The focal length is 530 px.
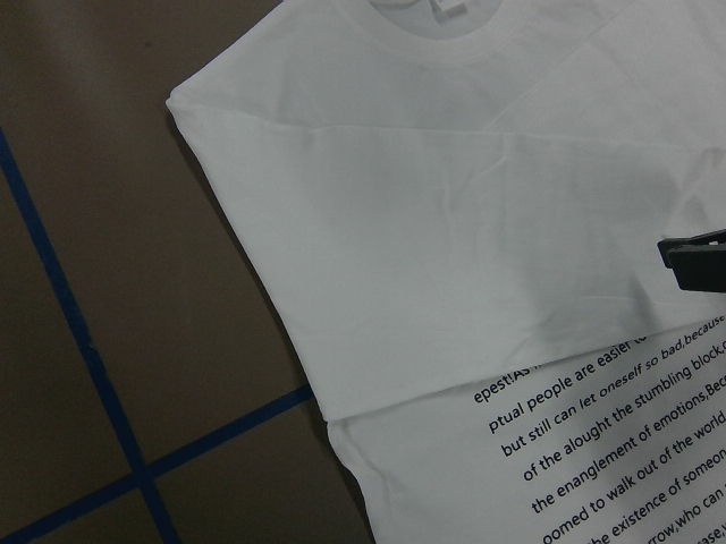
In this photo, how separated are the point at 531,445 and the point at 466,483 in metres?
0.056

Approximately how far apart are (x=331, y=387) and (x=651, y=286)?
269 millimetres

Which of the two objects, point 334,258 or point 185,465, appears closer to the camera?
point 185,465

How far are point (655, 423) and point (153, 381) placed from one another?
14.55 inches

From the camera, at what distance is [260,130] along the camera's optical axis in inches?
15.72

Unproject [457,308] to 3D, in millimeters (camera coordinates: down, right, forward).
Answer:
(25, 70, 391)

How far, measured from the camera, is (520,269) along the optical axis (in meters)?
0.409

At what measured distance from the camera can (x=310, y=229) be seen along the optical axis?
0.391m

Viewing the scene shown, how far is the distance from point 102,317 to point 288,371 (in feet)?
0.429

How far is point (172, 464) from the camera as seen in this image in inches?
13.62

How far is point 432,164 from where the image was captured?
0.414m

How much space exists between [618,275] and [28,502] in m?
0.447

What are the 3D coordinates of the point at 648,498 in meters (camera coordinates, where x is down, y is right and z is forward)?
(0.166, 0.212, 0.391)

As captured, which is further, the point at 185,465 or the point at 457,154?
the point at 457,154

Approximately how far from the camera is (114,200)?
14.70 inches

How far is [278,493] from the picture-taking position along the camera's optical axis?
13.89 inches

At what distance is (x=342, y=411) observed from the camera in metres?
0.363

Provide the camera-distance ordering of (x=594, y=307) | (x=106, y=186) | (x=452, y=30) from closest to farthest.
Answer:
(x=106, y=186)
(x=594, y=307)
(x=452, y=30)

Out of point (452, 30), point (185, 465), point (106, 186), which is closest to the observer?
point (185, 465)

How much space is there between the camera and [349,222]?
39.5cm

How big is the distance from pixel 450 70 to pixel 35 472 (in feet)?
1.370

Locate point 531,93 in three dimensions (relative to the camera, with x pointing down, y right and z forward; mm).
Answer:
(-152, 140, 441)

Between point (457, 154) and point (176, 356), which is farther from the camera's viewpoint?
point (457, 154)
